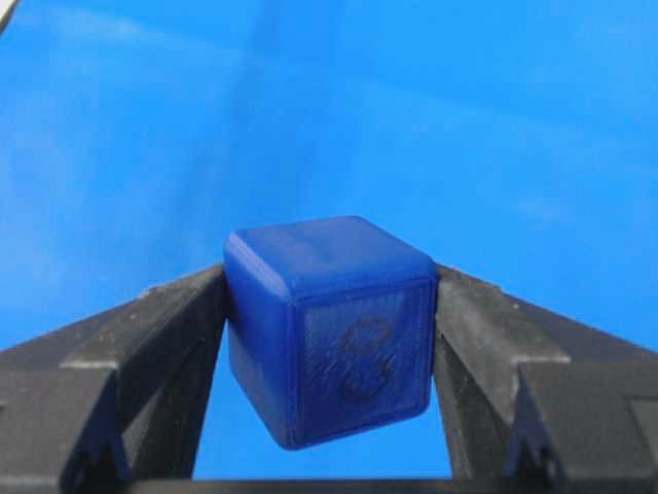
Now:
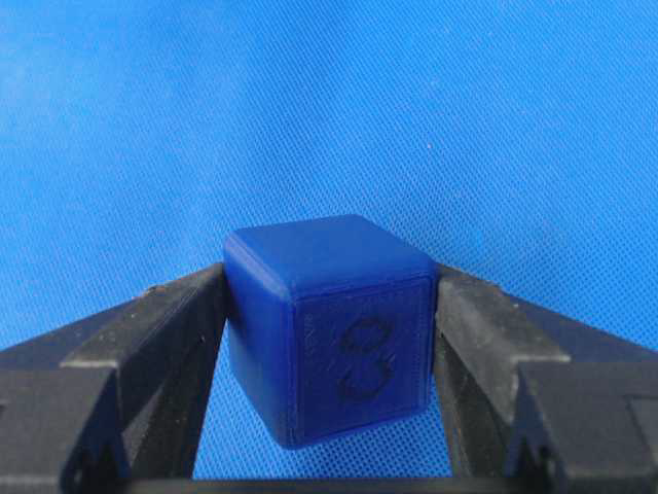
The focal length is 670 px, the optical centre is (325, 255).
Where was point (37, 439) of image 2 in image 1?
on the gripper
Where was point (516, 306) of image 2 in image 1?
on the gripper
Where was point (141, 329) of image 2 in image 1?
on the gripper
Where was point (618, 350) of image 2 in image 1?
on the gripper
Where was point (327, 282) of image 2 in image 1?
moved
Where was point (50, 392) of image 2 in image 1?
on the gripper
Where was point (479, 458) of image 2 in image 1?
on the gripper
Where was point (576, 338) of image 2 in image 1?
on the gripper
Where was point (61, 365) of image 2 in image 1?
on the gripper
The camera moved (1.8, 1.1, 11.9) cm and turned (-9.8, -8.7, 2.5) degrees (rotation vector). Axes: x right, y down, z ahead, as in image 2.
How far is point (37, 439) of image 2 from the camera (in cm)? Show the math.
Match in image 1: it moves with the camera, so can't triangulate
Estimated depth ≈ 7.7 cm
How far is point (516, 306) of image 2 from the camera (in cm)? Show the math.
Match in image 1: it moves with the camera, so can't triangulate
Estimated depth ≈ 11.9 cm
